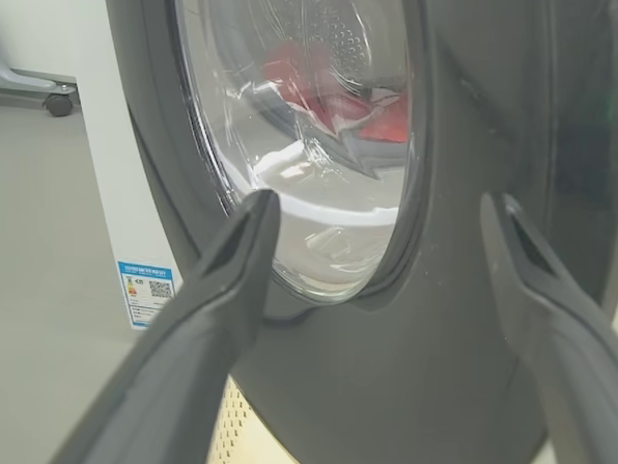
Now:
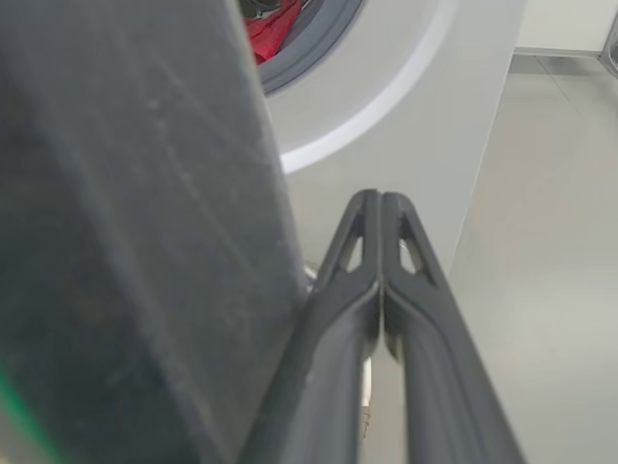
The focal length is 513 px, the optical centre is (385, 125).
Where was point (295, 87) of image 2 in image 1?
hidden
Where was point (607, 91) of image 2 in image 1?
out of view
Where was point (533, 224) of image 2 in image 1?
out of view
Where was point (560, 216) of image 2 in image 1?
out of view
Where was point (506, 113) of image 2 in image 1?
out of view
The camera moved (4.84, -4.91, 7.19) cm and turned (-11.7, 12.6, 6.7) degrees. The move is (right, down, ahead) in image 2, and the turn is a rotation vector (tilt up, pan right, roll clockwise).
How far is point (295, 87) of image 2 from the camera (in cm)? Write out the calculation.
Same point in image 1: hidden, so can't triangulate
Estimated depth ≈ 42.2 cm
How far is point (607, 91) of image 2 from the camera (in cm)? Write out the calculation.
Same point in image 1: out of view, so can't triangulate
Estimated depth ≈ 111.9 cm
